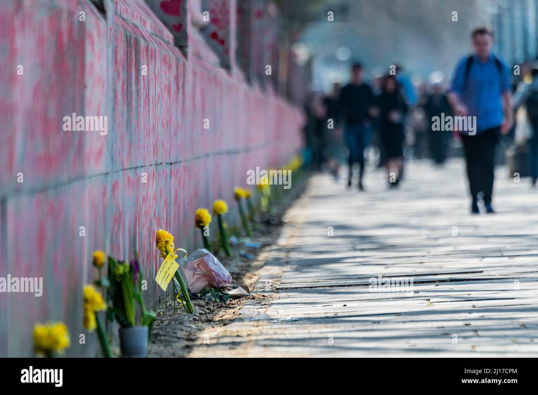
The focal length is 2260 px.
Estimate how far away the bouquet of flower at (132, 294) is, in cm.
1043.7
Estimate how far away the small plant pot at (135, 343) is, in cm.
1044.5
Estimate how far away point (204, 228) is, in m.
16.328
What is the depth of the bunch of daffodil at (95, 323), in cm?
926.6
